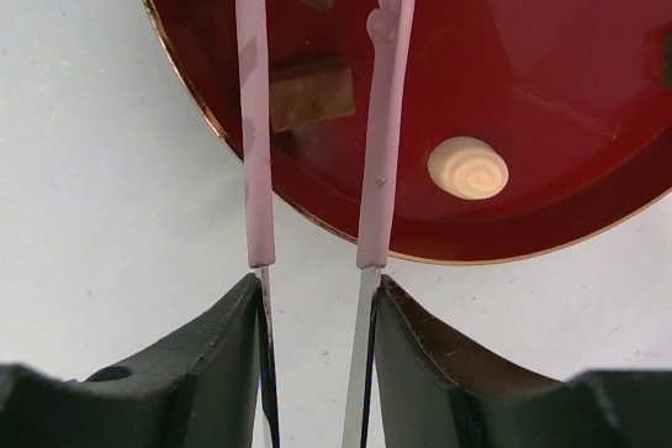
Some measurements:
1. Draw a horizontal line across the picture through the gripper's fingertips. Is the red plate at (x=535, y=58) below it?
No.
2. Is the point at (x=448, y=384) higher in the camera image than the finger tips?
No.
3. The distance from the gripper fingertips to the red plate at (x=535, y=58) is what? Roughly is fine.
~6 inches.
